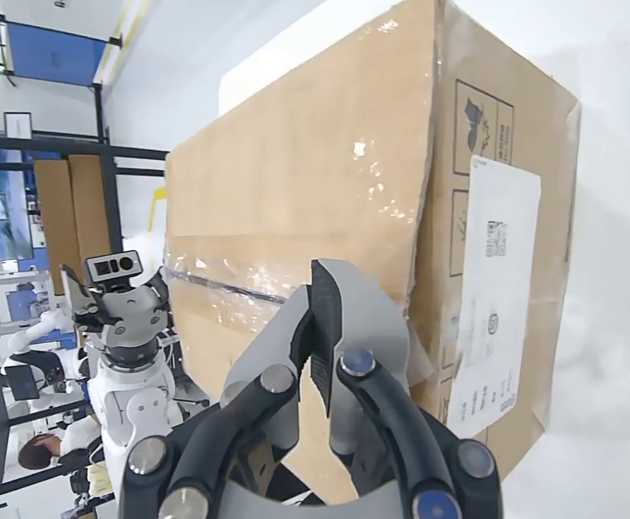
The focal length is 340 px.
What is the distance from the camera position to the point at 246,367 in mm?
90

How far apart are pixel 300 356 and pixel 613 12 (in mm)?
271

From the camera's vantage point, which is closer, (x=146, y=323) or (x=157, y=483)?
(x=157, y=483)

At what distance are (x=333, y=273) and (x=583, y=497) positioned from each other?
0.927ft

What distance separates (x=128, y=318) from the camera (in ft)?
1.239

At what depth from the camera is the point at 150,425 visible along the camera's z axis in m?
0.461

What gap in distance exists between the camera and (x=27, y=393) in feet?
5.815

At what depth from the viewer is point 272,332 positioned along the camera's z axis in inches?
3.96

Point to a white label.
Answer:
(495, 290)

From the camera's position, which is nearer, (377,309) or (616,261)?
(377,309)

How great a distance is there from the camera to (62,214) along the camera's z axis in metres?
0.731

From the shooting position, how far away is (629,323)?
0.198m

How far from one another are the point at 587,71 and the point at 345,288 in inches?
9.23

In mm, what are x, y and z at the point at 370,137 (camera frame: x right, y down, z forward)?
(22, -49, 142)

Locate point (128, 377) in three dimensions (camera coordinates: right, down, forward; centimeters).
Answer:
(-23.4, 15.1, 42.4)

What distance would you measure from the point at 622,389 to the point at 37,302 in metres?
4.381

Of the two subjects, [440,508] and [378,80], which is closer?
[440,508]

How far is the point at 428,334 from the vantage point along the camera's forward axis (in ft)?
0.459
